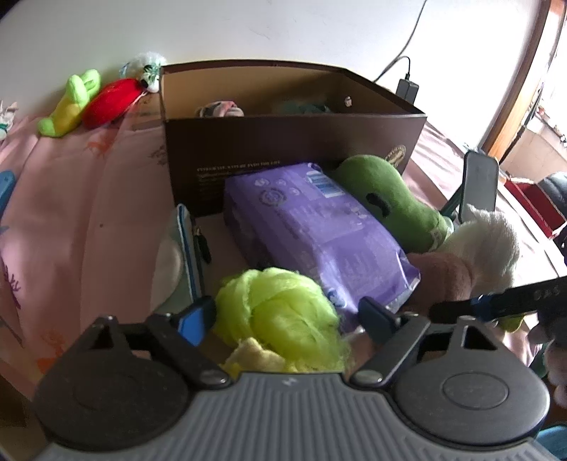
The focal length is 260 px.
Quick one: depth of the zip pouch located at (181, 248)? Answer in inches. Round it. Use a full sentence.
From where the picture was taken, the zip pouch located at (181, 248) is about 7 inches away.

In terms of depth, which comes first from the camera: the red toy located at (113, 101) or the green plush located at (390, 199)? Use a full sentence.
Of the red toy located at (113, 101) and the green plush located at (390, 199), the one in front from the camera's view is the green plush.

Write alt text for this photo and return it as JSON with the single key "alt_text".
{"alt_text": "Black gripper parts near a fuzzy yellow-green item, with a purple packet, soft toys and an open brown box on pink fabric."}

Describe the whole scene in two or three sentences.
A large open brown box sits on a surface covered with pink fabric, with a shiny purple packet and several soft, fuzzy objects in front of it. Black gripper parts reach in from the bottom of the view, close to a bright yellow-green fuzzy item. More colorful soft items lie in the background near a pale wall.

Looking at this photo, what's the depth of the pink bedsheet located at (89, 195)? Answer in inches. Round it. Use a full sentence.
From where the picture was taken, the pink bedsheet located at (89, 195) is about 10 inches away.

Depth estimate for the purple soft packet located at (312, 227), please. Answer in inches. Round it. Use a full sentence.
The purple soft packet located at (312, 227) appears at a camera distance of 7 inches.

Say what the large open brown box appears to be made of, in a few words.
Probably cardboard

